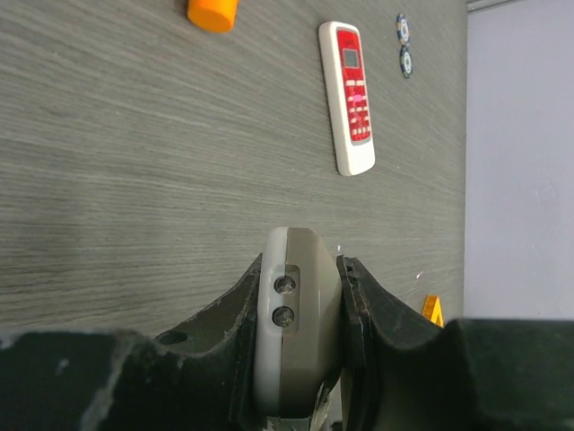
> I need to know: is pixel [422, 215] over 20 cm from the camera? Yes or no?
Yes
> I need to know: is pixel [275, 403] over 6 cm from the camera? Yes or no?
Yes
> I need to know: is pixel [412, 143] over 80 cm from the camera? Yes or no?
No
